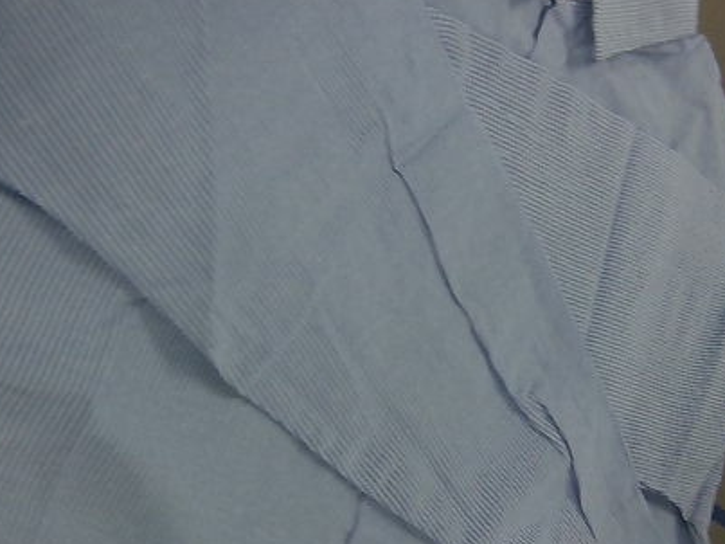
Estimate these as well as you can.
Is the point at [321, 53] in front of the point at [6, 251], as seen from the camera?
no

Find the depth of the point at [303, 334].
344 millimetres

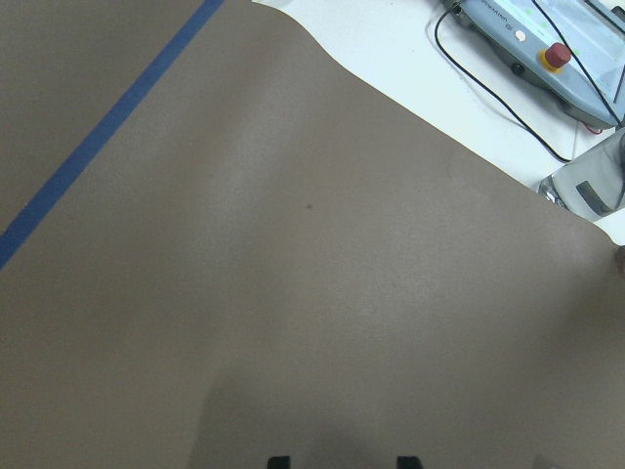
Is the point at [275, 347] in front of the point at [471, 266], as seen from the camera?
yes

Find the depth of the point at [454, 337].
284 millimetres

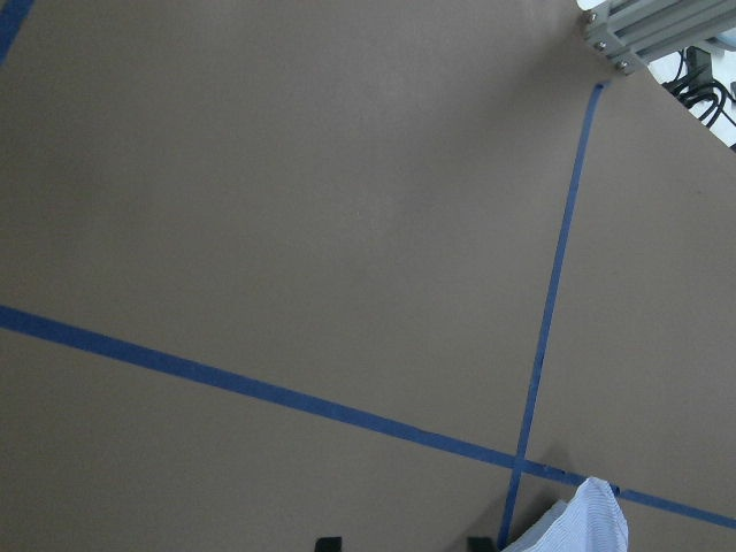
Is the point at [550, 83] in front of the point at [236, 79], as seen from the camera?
no

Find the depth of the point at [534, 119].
443 millimetres

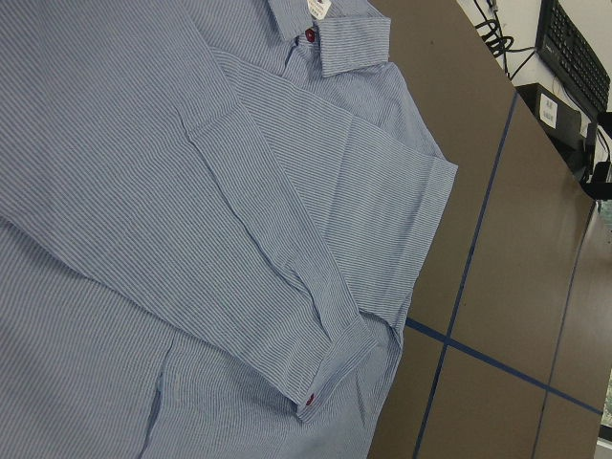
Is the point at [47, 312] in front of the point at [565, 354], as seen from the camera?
yes

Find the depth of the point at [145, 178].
319 millimetres

